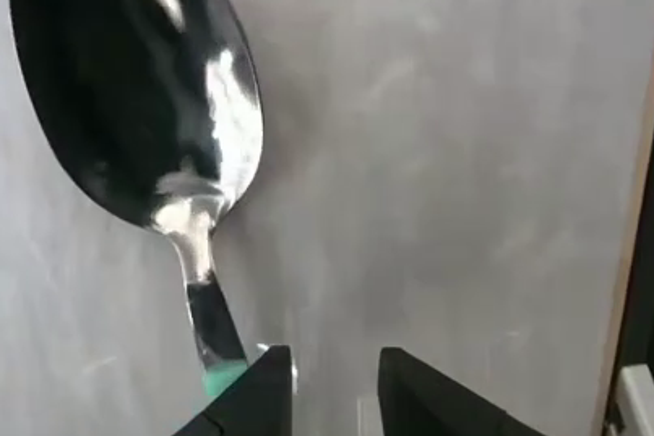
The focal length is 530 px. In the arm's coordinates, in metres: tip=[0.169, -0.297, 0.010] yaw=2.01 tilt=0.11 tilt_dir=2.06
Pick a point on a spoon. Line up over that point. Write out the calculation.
Spoon: pixel (135, 62)
Where the gripper would land: (325, 334)
Error right in the image: about -0.036 m
Error up in the image: about 0.059 m
Image right, in the arm's axes = (cos(yaw), sin(yaw)) = (cos(2.01), sin(2.01)) = (-0.425, 0.905)
Image up, in the arm's axes = (-sin(yaw), cos(yaw)) = (-0.905, -0.425)
Move = error right * image right + error up * image up = -0.036 * (-0.425, 0.905) + 0.059 * (-0.905, -0.425) = (-0.038, -0.058) m
Target = tip + move = (0.169, -0.297) + (-0.038, -0.058) = (0.131, -0.355) m
Distance to move = sqrt((-0.038)^2 + (-0.058)^2) = 0.069 m
Lined up to begin with (within 0.02 m)? 0.069 >= 0.02, so no
